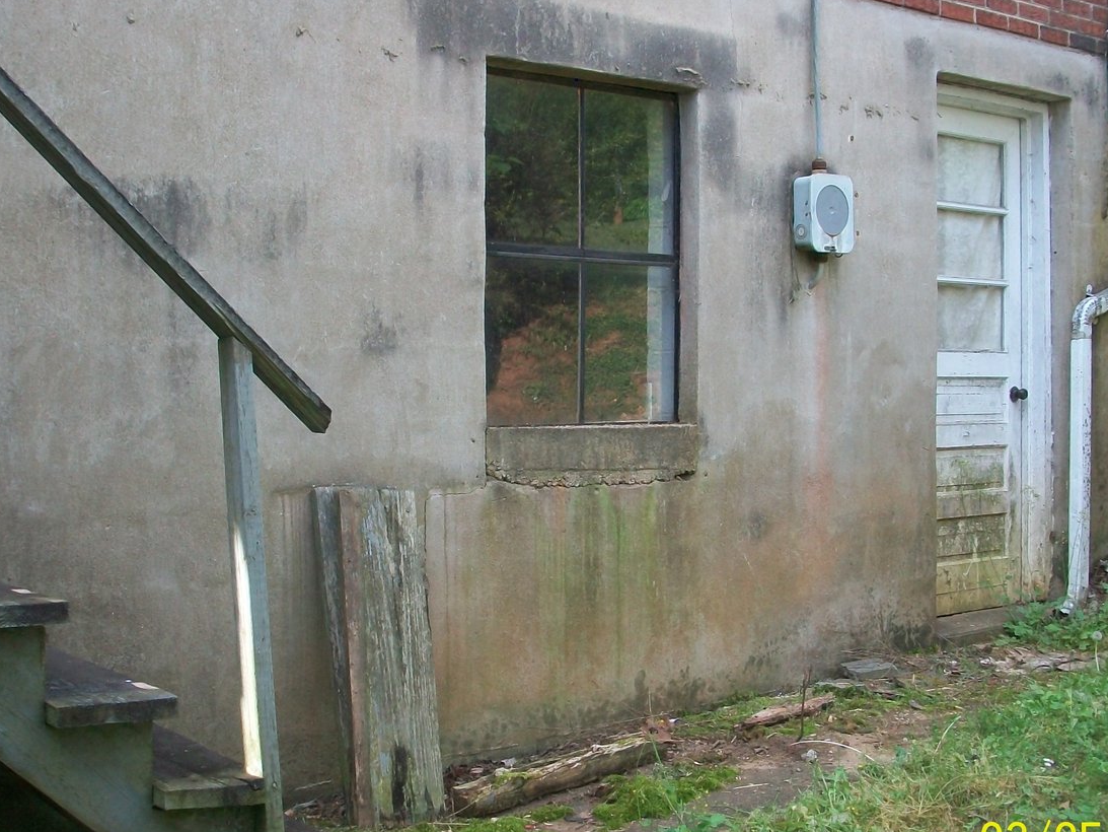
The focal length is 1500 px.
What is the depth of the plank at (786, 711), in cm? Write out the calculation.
Opposite edges: (737, 725), (832, 702)
Real span ≈ 30.1 cm
Apparent span = √((832 − 737)² + (725 − 702)²) = 98 px
Depth = focal length × real span / apparent span = 1500 × 30.1 / 98 = 460.7 cm
